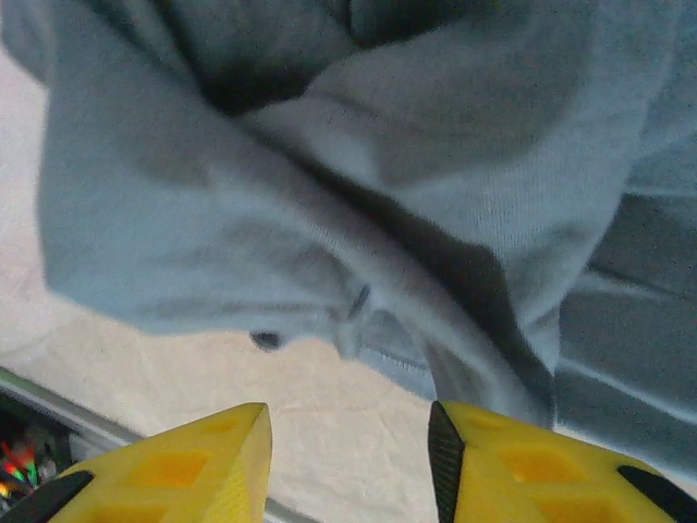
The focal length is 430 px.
sideways move needed to align with the base rail located at (68, 408)?
1. 19.9 centimeters left
2. 19.9 centimeters right

1. 19.9 centimeters left

Camera distance of the base rail located at (68, 408)?
1. 44.3 centimeters
2. 30.2 centimeters
3. 65.0 centimeters

2. 30.2 centimeters

